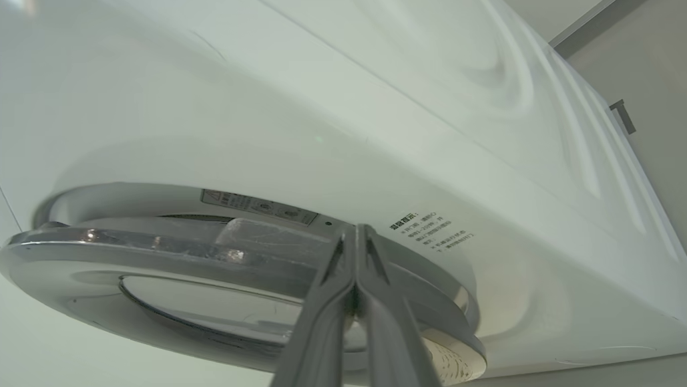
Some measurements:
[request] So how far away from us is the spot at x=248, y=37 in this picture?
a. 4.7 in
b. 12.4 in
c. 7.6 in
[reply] a
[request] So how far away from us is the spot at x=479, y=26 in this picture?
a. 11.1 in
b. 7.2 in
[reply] a
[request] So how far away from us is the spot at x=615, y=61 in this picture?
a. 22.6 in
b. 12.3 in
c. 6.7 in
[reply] a
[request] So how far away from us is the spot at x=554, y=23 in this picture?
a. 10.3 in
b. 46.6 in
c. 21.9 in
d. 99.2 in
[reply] c
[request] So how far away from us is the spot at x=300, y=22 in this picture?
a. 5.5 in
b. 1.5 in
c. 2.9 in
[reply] a
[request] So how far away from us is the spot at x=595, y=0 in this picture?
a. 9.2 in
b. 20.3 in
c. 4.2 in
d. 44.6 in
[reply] b
